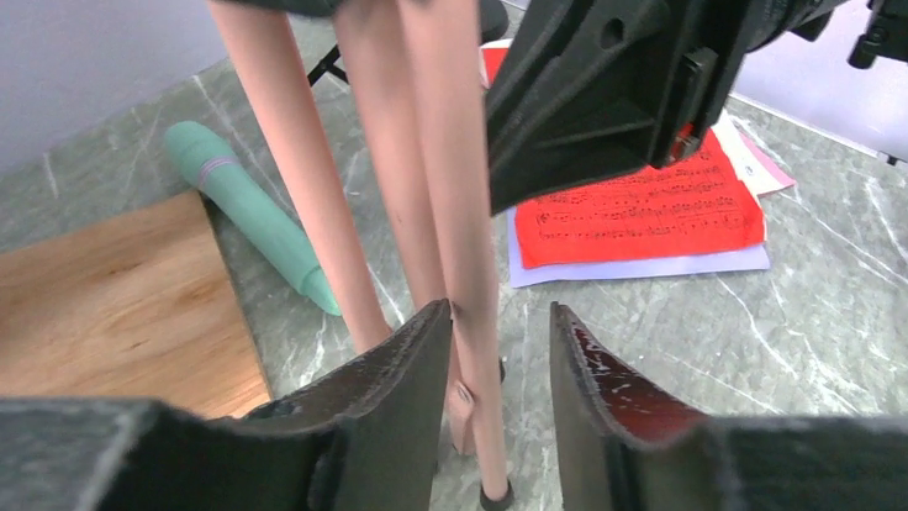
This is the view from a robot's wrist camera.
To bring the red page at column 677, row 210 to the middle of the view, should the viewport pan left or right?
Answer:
Right
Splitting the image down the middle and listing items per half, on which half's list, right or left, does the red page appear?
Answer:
Right
